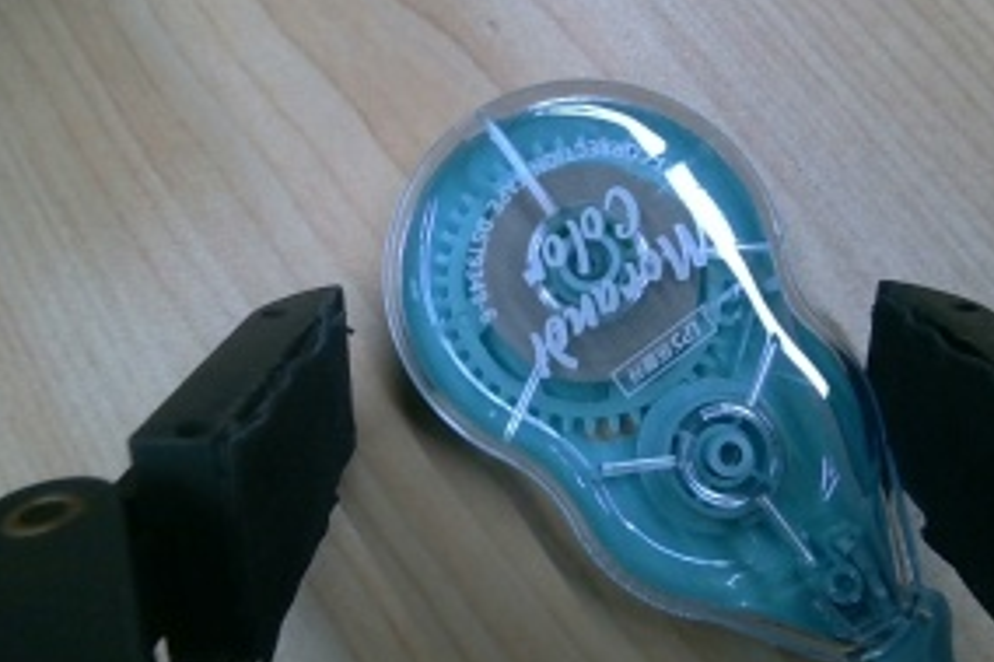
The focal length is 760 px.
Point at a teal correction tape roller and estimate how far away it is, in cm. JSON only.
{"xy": [617, 355], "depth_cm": 9.4}
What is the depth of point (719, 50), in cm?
11.8
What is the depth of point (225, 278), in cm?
11.1
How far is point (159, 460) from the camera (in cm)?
6.1
